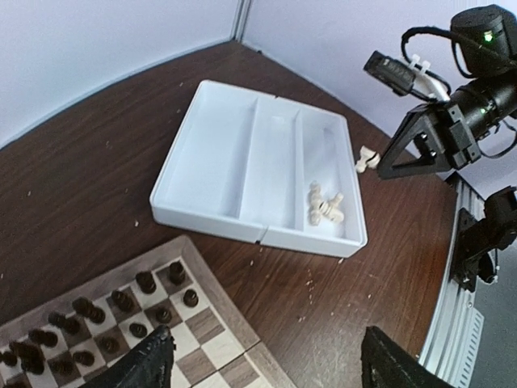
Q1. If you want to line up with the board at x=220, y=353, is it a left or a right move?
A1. left

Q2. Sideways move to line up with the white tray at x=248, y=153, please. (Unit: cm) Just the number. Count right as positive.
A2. -3.2

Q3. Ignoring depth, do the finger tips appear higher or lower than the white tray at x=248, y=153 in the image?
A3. lower

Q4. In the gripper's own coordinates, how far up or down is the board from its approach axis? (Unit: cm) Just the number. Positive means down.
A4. +14.5

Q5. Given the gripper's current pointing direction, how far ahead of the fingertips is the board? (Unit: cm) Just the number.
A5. 9.0

